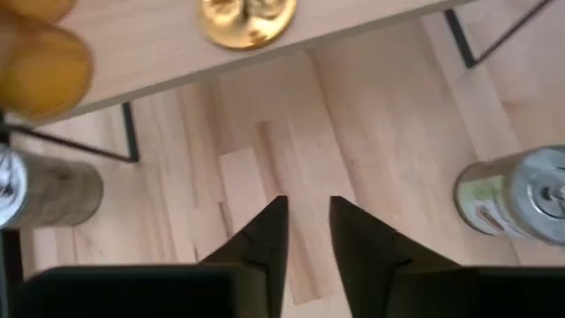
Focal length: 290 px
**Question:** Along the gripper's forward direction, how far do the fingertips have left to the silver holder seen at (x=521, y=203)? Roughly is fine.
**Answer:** ~10 cm.

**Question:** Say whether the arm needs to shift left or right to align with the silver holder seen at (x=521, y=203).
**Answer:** Right.

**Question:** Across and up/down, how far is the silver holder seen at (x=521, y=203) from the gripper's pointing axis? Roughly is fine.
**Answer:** 17 cm to the right and 5 cm down.

